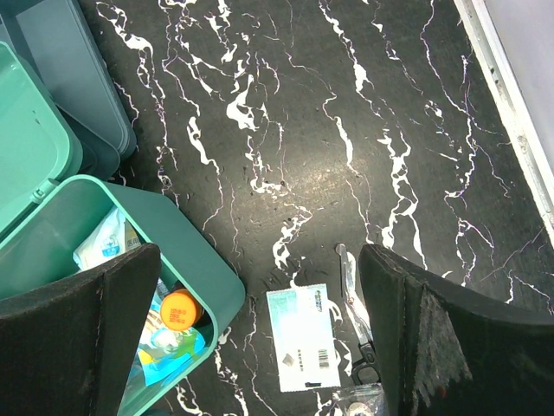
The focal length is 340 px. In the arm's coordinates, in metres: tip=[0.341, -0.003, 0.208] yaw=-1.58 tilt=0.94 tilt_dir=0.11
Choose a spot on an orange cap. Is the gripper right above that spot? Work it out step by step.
Orange cap: at (182, 309)
Where the gripper would land: (294, 238)
Offset right in the picture ≈ -0.075 m
Offset up in the picture ≈ -0.050 m
Picture right, in the arm's axes = (cos(yaw), sin(yaw)) = (cos(-1.58), sin(-1.58)) = (-0.009, -1.000)
Picture up, in the arm's axes = (-sin(yaw), cos(yaw)) = (1.000, -0.009)
Move = offset right * picture right + offset up * picture up = -0.075 * (-0.009, -1.000) + (-0.050) * (1.000, -0.009) = (-0.049, 0.075) m
New position = tip + move = (0.341, -0.003) + (-0.049, 0.075) = (0.292, 0.072) m
Distance to move = sqrt((-0.049)^2 + 0.075^2) = 0.090 m
Lined up (within 0.02 m)? 0.090 >= 0.02, so no
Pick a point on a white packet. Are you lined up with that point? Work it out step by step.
White packet: at (114, 237)
Where the gripper would land: (294, 238)
Offset right in the picture ≈ -0.145 m
Offset up in the picture ≈ 0.002 m
Picture right, in the arm's axes = (cos(yaw), sin(yaw)) = (cos(-1.58), sin(-1.58)) = (-0.009, -1.000)
Picture up, in the arm's axes = (-sin(yaw), cos(yaw)) = (1.000, -0.009)
Move = offset right * picture right + offset up * picture up = -0.145 * (-0.009, -1.000) + 0.002 * (1.000, -0.009) = (0.003, 0.145) m
New position = tip + move = (0.341, -0.003) + (0.003, 0.145) = (0.344, 0.142) m
Distance to move = sqrt(0.003^2 + 0.145^2) = 0.145 m
Lined up (within 0.02 m)? 0.145 >= 0.02, so no
